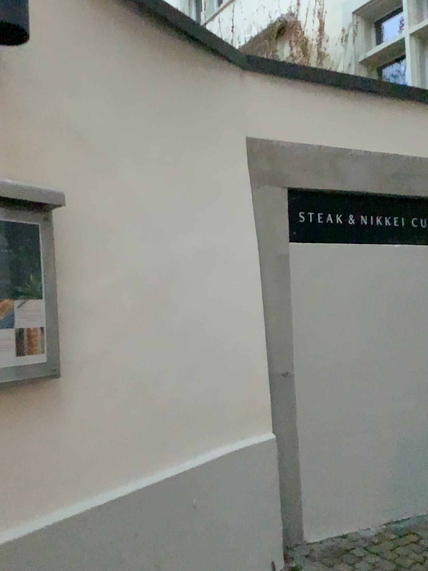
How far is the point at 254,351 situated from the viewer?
258 cm

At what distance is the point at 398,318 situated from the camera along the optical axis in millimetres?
3175

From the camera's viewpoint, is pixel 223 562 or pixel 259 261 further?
pixel 259 261

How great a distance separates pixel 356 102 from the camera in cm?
312

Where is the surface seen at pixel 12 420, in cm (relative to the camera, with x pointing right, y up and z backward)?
(-58, -39, -156)

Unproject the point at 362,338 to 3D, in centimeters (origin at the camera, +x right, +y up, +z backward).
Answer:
(82, -30, -305)

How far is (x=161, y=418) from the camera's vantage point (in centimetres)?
207

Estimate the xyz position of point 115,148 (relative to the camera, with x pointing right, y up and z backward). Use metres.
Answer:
(-0.37, 0.51, -2.02)

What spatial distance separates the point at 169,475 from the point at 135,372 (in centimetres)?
42

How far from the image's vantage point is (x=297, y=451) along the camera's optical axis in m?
2.80

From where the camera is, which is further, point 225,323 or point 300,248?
point 300,248

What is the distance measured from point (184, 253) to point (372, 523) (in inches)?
74.0

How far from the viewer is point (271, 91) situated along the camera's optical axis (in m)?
2.85

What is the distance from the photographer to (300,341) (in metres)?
2.85

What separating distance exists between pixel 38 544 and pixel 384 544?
1.91 m

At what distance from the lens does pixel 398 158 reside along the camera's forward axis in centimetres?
321

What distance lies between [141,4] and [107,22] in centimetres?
22

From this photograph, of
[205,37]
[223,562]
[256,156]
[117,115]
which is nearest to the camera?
[117,115]

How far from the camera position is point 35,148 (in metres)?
1.70

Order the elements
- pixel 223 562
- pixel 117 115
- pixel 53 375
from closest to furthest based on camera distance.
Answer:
pixel 53 375 → pixel 117 115 → pixel 223 562

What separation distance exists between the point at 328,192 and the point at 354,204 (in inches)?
7.9

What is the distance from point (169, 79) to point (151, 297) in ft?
3.18

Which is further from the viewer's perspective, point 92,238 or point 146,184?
point 146,184
